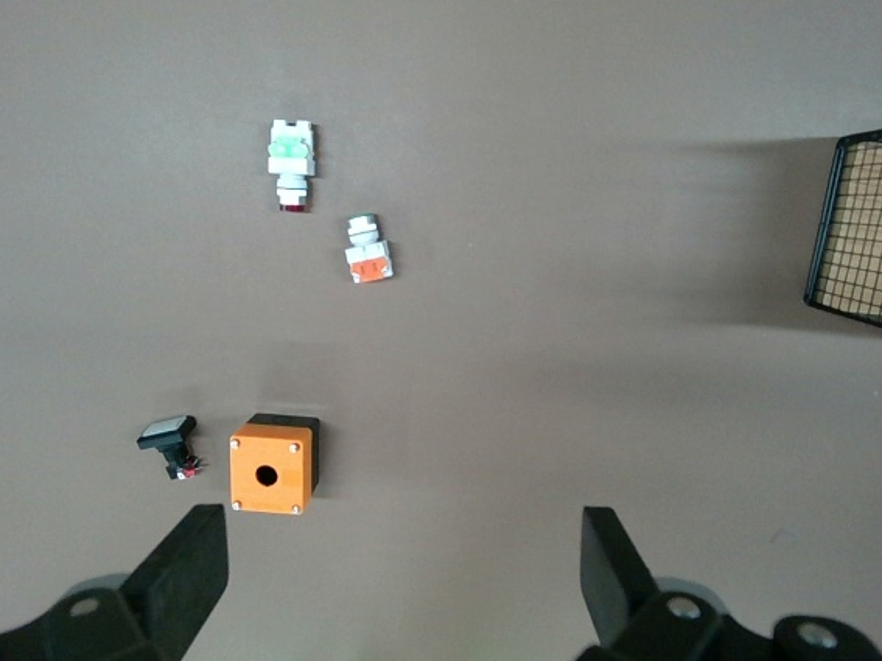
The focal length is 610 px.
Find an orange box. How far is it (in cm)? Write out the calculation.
Position in the image: (276, 447)
Endpoints: (274, 414), (274, 512)
Size in pixels = 512 - 414 = 98 px
True size ≈ 9.7 cm
Distance = focal length × true size / size in pixels = 610 × 9.7 / 98 = 60.4 cm
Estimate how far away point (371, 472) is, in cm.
63.5
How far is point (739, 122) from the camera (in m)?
0.550
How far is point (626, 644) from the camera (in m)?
0.093
